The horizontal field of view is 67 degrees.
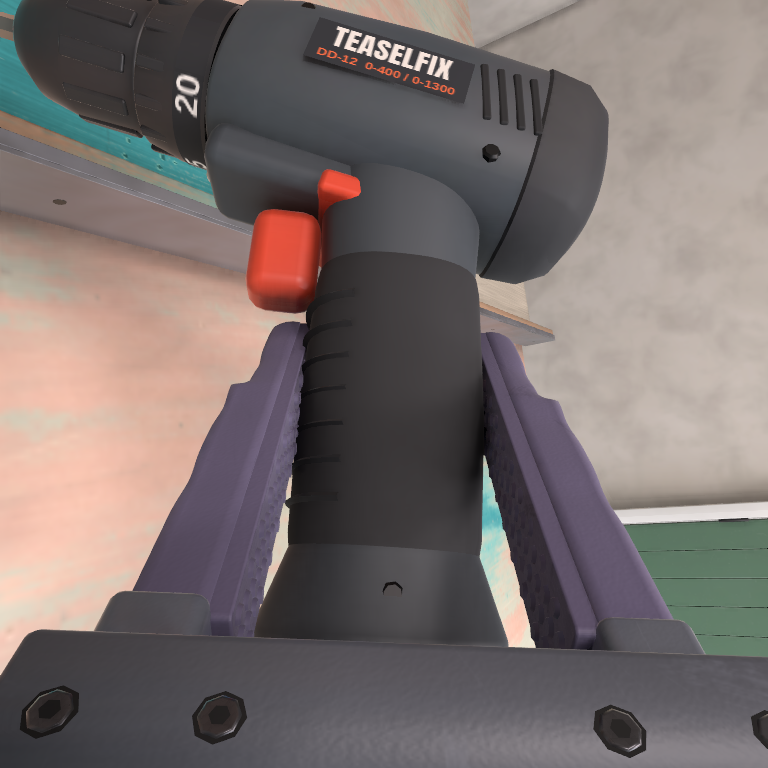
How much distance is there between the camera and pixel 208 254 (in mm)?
363

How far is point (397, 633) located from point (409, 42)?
143 millimetres

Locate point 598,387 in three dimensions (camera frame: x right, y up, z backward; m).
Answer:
(0.859, -0.014, -2.341)

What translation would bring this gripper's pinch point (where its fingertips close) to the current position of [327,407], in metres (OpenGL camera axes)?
(-0.015, -0.014, 0.039)

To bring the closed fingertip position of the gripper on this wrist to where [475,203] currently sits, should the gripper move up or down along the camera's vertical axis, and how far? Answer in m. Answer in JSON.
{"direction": "up", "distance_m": 0.038}

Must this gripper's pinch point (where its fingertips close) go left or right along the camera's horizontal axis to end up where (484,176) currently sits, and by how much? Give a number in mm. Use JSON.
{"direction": "right", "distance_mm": 23}

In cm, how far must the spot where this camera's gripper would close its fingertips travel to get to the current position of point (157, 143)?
9.2

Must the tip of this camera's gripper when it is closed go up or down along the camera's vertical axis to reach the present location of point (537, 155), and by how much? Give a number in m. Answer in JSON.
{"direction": "up", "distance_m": 0.048}

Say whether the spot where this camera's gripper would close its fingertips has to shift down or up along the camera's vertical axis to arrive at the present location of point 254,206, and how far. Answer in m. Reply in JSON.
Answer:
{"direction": "up", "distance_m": 0.041}

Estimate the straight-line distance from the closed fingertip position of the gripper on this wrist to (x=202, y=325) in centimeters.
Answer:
23.3

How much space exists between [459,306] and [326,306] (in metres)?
0.032

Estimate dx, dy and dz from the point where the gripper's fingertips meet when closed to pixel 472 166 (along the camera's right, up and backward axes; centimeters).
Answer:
(2.0, 4.6, 2.1)

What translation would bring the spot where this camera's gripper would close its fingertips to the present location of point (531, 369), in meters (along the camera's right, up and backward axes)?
(0.623, 0.053, -2.308)

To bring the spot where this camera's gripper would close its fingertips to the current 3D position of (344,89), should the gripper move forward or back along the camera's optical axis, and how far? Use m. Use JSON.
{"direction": "back", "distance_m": 0.022}

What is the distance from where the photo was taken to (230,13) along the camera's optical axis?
0.509 feet

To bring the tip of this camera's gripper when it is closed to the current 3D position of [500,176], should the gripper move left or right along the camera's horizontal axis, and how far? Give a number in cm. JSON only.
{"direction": "right", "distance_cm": 2.7}

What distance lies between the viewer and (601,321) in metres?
2.340

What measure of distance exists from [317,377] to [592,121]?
0.098 m

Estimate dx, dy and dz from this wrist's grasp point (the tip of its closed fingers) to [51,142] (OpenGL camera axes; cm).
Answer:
(-14.1, 9.2, -7.6)

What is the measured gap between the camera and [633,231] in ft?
7.502
